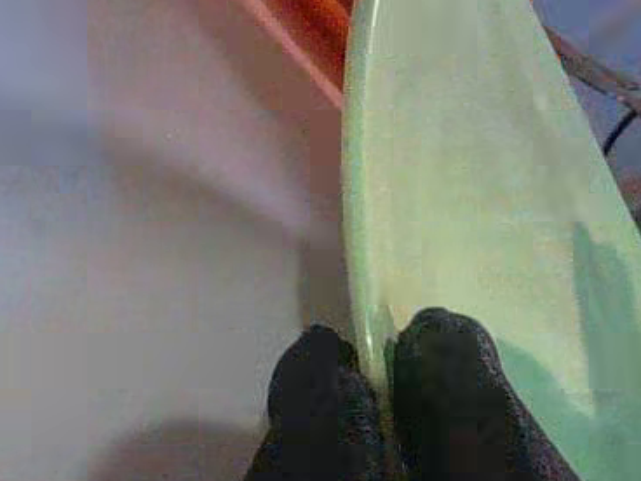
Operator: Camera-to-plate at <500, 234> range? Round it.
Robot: 17 centimetres
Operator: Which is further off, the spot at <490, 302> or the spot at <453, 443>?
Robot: the spot at <490, 302>
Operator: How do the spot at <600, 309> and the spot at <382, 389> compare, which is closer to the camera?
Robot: the spot at <382, 389>
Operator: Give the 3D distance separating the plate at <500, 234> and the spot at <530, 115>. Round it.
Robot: 3 centimetres
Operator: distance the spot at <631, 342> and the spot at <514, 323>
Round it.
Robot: 6 centimetres
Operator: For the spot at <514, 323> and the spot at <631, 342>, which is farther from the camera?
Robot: the spot at <631, 342>
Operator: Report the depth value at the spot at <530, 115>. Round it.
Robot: 18 centimetres
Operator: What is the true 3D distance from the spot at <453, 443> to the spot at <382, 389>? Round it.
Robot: 2 centimetres
